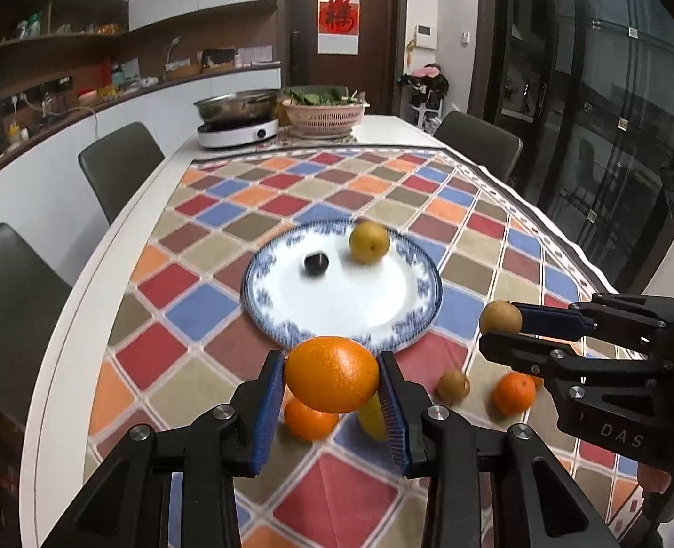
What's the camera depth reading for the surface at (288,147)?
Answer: 71.1 centimetres
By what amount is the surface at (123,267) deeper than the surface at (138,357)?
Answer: 10.2 centimetres
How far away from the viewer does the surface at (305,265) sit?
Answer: 32.4 centimetres
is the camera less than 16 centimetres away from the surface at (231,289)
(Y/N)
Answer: N
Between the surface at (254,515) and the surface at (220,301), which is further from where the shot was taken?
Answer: the surface at (220,301)
